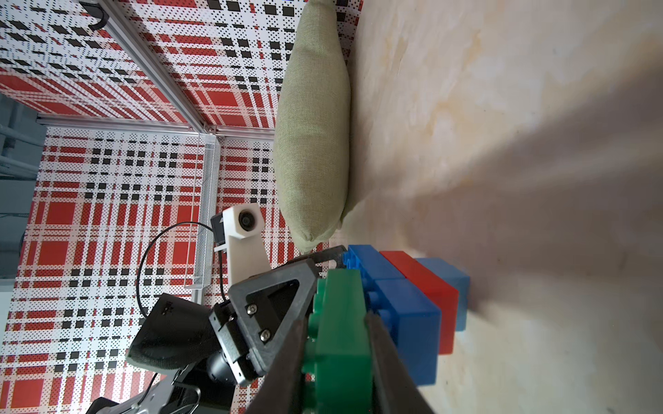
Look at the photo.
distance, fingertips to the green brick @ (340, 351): 0.028 m
